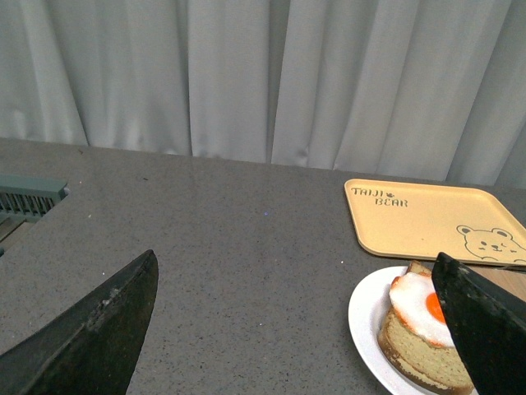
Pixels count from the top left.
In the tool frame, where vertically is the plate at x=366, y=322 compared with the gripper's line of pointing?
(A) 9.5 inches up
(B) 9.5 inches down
B
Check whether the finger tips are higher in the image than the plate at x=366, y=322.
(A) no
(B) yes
B
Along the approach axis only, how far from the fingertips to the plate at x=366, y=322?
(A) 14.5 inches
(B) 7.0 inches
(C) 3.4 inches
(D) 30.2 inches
B
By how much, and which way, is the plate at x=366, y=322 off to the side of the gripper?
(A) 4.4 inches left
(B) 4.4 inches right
B
